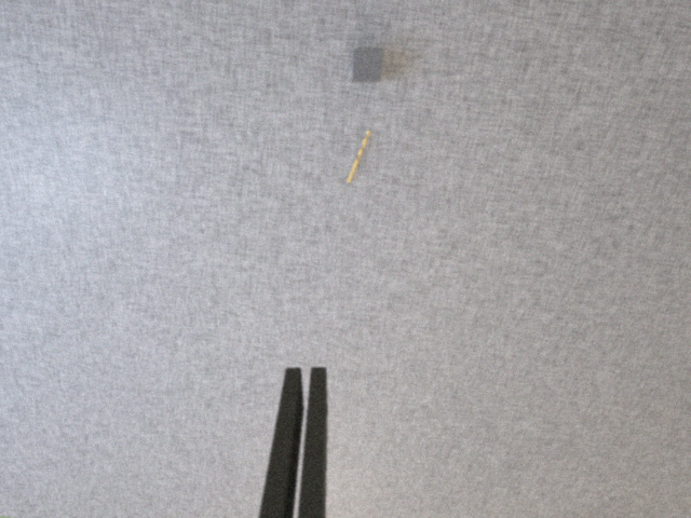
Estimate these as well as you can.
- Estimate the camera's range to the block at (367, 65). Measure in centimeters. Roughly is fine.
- 31 cm
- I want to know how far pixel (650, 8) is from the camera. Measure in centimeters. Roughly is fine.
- 32 cm
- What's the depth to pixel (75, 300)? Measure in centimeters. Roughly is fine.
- 43 cm
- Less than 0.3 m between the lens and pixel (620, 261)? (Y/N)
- N
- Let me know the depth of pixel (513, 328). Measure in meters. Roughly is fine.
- 0.44 m
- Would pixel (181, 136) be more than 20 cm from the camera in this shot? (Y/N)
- Y
